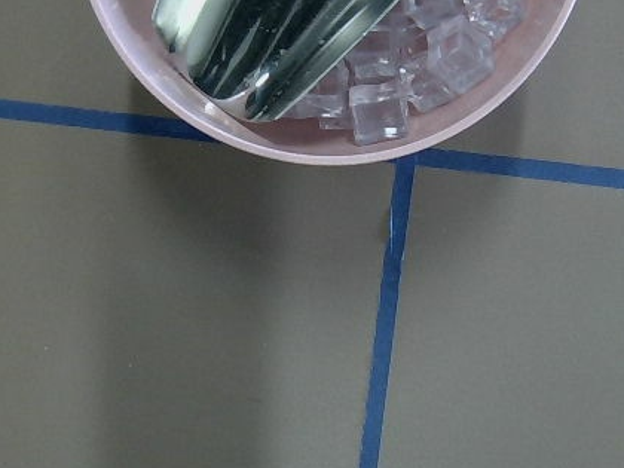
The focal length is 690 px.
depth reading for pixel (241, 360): 369 mm
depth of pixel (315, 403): 366 mm
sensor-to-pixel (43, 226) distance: 374 mm
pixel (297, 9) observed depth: 291 mm
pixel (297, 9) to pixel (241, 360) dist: 182 mm
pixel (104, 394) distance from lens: 373 mm
